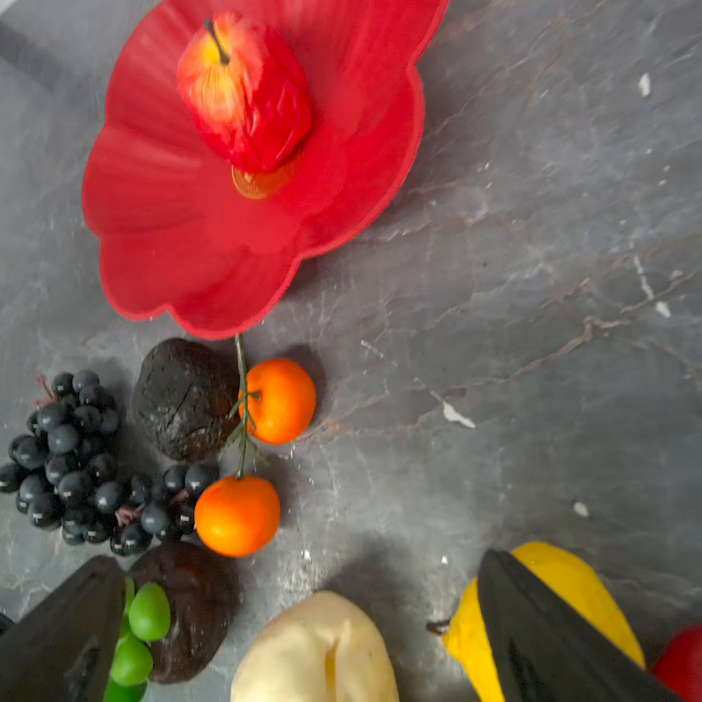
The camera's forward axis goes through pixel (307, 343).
Question: How would the fingertips need to move, in m along the camera axes x forward, y left, z up, to reach the red apple? Give x, y, z.
Answer: (0.101, 0.027, 0.174)

